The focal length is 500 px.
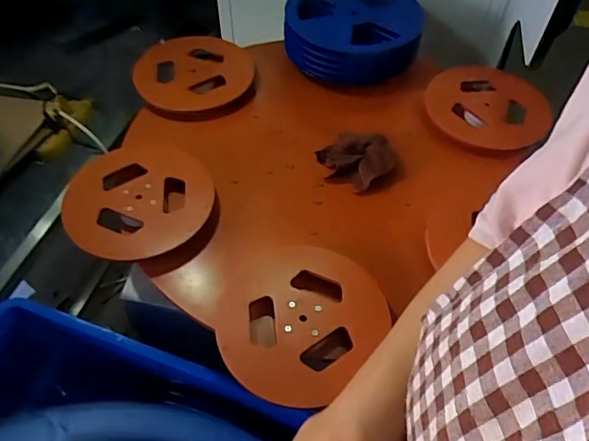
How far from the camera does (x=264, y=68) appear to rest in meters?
1.11

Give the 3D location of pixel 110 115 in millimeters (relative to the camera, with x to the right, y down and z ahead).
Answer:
(-421, -241, 1155)

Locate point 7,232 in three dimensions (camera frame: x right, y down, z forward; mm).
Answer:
(-524, 22, 920)

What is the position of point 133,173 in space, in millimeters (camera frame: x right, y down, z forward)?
(-296, -86, 927)

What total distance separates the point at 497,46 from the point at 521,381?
1.19m

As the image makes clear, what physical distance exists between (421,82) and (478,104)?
0.14 m

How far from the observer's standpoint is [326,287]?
82.7cm

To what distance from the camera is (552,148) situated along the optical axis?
274 mm

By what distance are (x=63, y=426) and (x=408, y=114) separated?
883 mm

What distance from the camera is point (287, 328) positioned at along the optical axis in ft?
2.55

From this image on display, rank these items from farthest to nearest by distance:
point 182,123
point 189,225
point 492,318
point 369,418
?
1. point 182,123
2. point 189,225
3. point 369,418
4. point 492,318

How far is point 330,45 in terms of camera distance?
3.318ft

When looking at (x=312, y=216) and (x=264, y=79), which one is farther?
(x=264, y=79)

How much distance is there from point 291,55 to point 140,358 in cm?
68.2

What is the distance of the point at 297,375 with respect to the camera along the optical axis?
732mm

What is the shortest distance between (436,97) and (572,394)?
97.6 centimetres

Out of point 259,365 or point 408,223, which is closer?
point 259,365

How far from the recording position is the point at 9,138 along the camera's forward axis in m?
1.03

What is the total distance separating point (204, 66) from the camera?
3.608 ft

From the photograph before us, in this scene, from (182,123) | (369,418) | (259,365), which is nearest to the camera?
(369,418)

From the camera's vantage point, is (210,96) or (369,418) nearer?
(369,418)

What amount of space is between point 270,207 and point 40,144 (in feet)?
1.57

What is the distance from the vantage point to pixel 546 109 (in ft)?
3.42
